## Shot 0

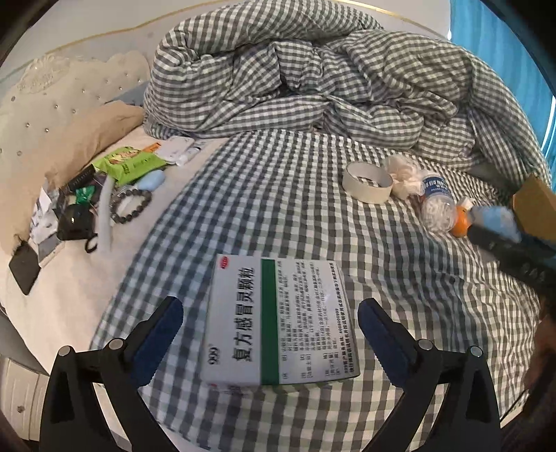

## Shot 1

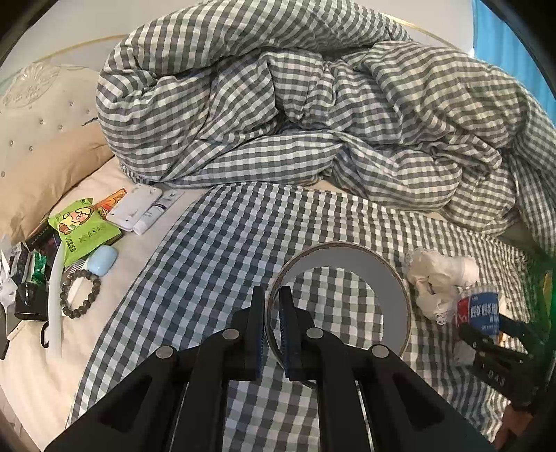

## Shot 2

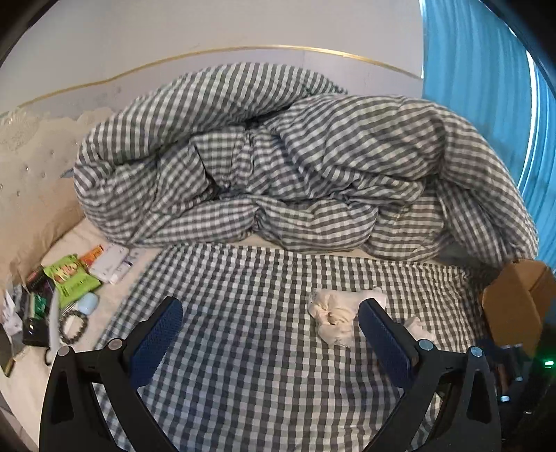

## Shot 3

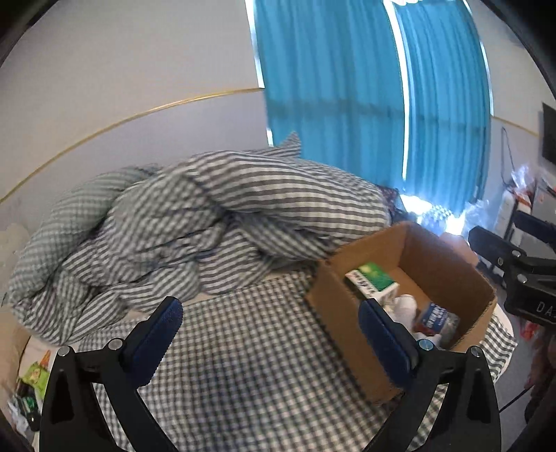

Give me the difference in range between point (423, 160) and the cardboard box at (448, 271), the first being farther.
1407 mm
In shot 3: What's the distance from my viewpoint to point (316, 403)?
287 mm
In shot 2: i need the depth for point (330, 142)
321 mm
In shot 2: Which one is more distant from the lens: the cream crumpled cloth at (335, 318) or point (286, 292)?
point (286, 292)
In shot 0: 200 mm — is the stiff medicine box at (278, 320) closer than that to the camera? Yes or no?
yes
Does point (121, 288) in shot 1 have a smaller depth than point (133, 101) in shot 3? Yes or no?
yes
